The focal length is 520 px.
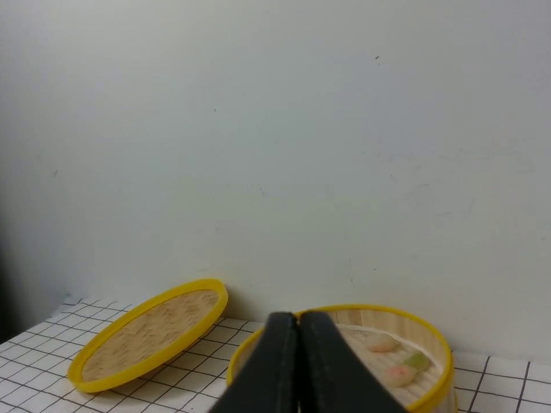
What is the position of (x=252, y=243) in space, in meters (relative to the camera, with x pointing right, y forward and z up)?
(-0.036, 0.821, -0.059)

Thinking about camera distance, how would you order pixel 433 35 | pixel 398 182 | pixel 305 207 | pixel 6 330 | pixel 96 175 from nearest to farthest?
pixel 433 35, pixel 398 182, pixel 305 207, pixel 96 175, pixel 6 330

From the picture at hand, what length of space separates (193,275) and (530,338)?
1.771ft

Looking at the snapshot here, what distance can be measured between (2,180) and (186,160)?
524 millimetres

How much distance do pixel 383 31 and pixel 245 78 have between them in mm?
206

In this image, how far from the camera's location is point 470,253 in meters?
0.644

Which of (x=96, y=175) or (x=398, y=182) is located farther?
(x=96, y=175)

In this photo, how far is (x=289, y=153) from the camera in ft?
2.402

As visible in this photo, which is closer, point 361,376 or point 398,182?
point 361,376

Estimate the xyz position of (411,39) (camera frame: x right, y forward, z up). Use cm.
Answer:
(15.6, 59.9, 19.1)

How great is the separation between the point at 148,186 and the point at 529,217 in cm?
59.6

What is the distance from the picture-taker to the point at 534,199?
1.923 ft

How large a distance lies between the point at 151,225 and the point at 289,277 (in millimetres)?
282

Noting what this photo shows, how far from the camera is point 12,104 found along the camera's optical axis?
101.8 cm

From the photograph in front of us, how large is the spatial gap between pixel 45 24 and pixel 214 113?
370 millimetres

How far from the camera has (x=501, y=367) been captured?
645 millimetres

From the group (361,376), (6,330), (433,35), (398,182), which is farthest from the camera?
(6,330)

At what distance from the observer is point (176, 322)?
2.821 ft

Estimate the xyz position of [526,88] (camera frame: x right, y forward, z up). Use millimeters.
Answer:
(266, 555, 126)

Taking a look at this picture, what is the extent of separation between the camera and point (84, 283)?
1.094 metres

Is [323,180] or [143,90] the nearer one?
[323,180]

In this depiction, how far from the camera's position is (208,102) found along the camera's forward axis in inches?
30.61

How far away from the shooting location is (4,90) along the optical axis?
101.7 cm
